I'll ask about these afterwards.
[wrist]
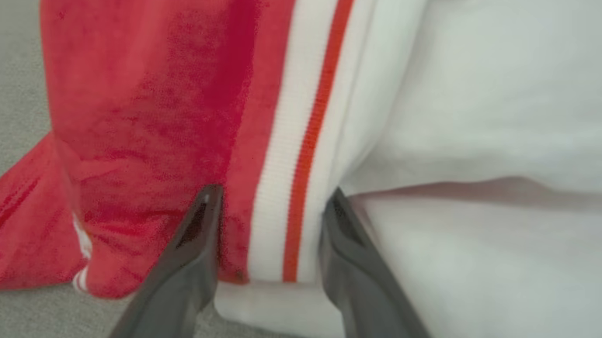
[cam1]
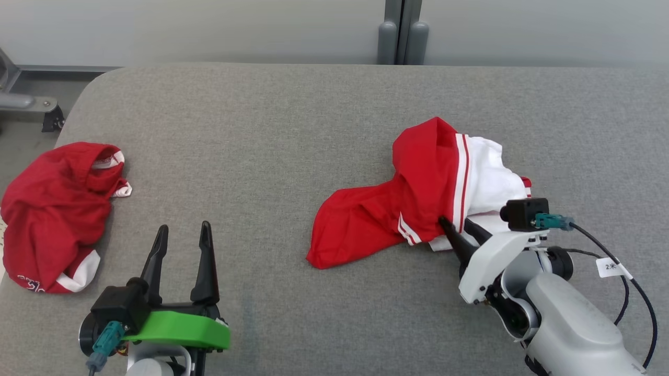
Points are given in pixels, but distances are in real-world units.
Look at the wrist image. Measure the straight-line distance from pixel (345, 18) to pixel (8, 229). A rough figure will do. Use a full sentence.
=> Pixel (345, 18) and pixel (8, 229) sit about 8 inches from each other.
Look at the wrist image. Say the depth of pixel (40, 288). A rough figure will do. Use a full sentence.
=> The depth of pixel (40, 288) is 7 inches.
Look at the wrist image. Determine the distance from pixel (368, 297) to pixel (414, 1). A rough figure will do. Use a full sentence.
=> As the crow flies, pixel (368, 297) to pixel (414, 1) is 3 inches.
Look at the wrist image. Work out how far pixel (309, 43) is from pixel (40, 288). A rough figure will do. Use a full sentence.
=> The distance separating pixel (309, 43) and pixel (40, 288) is roughly 7 inches.
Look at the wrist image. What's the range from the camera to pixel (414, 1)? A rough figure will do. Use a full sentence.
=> The distance from the camera to pixel (414, 1) is 4 inches.
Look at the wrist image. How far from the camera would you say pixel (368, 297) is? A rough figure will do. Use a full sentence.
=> The depth at pixel (368, 297) is 3 inches.
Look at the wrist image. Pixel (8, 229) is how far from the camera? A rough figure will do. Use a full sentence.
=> Seen from the camera, pixel (8, 229) lies at a depth of 7 inches.
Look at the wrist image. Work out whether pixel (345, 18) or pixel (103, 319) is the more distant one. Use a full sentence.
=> Of pixel (345, 18) and pixel (103, 319), the one with the larger depth is pixel (103, 319).
